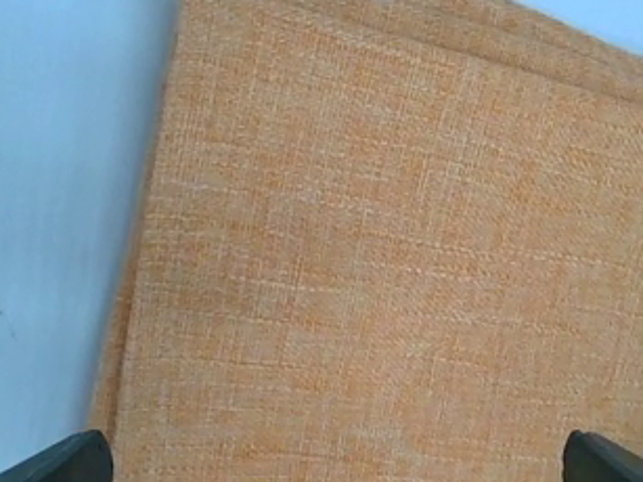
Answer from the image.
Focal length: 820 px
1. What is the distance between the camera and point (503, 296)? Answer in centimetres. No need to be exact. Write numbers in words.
Twenty-eight centimetres
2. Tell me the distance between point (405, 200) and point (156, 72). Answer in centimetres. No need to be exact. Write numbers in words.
Eight centimetres
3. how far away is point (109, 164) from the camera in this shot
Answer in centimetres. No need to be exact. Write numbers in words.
Twenty-five centimetres
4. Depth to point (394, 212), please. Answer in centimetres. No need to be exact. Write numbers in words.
Twenty-six centimetres
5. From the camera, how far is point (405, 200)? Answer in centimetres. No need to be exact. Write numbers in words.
Twenty-six centimetres
